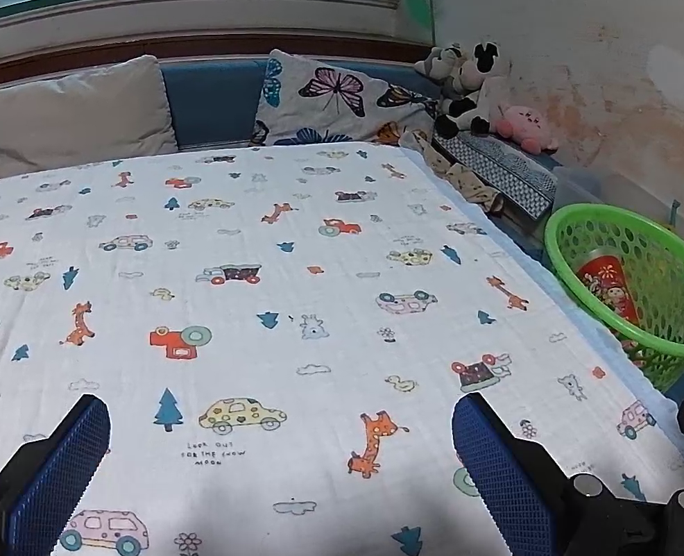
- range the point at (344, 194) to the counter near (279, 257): 17.0cm
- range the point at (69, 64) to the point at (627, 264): 171.4cm
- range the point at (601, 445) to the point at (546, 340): 11.2cm
